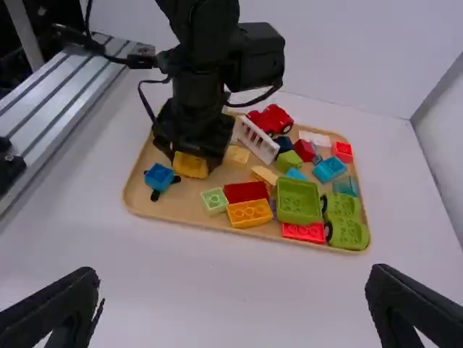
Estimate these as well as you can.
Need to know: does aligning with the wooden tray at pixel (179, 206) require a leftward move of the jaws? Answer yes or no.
Yes.
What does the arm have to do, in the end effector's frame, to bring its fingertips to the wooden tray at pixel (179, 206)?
0.081 m left, 0.150 m down, 0.291 m forward.
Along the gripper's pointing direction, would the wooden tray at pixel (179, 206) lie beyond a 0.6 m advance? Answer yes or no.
No.
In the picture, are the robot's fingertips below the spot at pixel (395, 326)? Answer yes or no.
No.
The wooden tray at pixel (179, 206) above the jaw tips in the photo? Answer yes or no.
Yes.
